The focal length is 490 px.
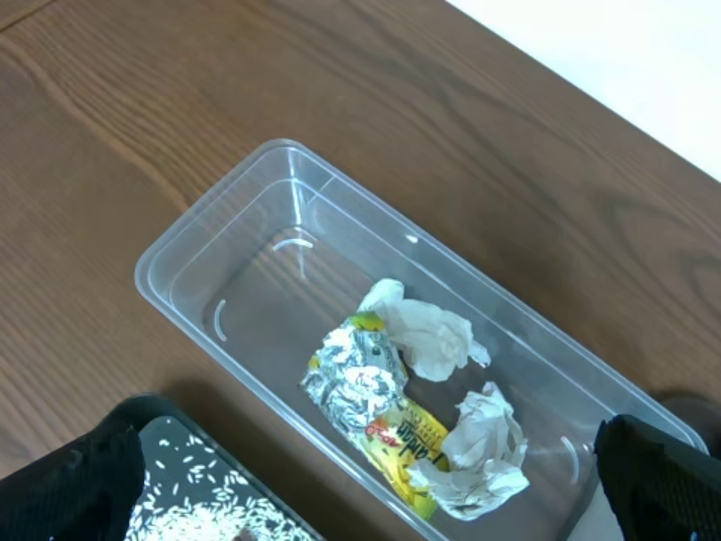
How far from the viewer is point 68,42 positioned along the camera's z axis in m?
0.45

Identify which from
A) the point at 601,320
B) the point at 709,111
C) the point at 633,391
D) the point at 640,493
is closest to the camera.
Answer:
the point at 640,493

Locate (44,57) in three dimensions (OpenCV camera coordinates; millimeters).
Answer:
(-287, -193, 443)

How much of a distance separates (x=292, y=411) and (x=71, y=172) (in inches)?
10.62

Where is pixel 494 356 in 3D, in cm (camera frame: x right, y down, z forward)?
(9.7, 6.2, 35.0)

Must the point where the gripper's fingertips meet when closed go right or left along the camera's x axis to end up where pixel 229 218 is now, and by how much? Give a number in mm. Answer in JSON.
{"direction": "left", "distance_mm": 85}

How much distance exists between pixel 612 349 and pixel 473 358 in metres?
0.13

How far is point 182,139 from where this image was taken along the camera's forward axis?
422 mm

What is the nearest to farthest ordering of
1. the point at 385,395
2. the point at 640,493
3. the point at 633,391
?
the point at 640,493 → the point at 633,391 → the point at 385,395

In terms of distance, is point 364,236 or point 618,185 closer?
point 364,236

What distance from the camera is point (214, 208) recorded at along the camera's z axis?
29.5cm

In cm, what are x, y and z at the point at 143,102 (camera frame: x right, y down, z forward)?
(-19.2, -14.8, 43.3)

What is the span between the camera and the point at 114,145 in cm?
41.4

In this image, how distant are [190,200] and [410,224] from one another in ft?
0.65

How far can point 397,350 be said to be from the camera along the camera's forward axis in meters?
0.34

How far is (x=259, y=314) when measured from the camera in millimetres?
369

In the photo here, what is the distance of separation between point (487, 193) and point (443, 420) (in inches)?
7.88

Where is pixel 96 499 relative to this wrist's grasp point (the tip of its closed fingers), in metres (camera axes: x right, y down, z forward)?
(-0.045, 0.005, -0.012)

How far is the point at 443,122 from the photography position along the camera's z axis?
45.3 cm

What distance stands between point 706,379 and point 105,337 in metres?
0.46

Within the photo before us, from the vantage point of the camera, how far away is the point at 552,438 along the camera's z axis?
0.35 m

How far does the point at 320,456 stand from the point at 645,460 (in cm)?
28.4

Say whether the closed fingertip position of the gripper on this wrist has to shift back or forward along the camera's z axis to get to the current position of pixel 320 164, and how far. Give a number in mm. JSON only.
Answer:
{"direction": "forward", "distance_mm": 214}

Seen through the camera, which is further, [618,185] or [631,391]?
[618,185]

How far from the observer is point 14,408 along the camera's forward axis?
33.0 centimetres

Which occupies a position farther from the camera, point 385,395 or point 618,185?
point 618,185

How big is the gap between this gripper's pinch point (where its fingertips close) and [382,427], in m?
0.24
